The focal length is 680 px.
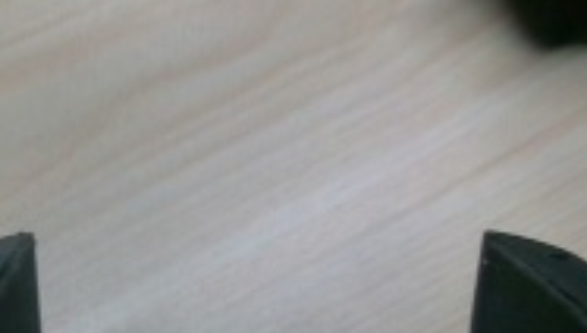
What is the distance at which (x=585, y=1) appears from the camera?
181 mm

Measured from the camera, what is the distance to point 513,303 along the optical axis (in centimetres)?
9.3

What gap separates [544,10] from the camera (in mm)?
177

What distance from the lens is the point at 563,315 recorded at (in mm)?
84

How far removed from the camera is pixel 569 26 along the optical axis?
0.578 feet

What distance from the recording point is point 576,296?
3.31 inches
